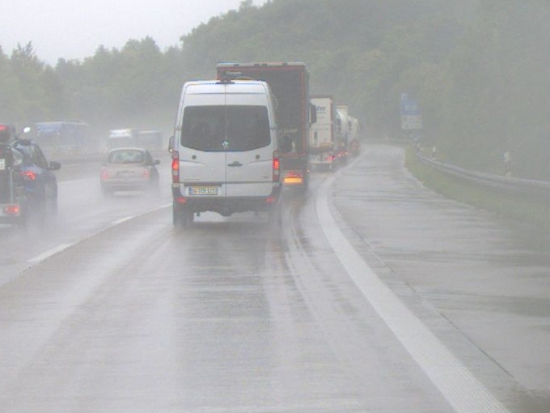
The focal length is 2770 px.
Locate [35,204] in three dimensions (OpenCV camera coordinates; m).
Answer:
(-3.72, -0.03, 42.93)

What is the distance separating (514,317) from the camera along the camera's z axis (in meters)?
44.6

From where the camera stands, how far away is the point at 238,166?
1909 inches

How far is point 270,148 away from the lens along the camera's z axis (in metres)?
48.5

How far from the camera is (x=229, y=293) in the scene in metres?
48.5

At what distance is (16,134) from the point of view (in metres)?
43.3

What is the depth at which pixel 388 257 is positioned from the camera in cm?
4466

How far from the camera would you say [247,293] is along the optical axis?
48.5 metres

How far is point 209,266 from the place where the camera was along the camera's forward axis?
4857 centimetres

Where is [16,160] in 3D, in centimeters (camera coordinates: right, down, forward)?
(-404, -71, 4330)

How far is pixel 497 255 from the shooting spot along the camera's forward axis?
4461 cm
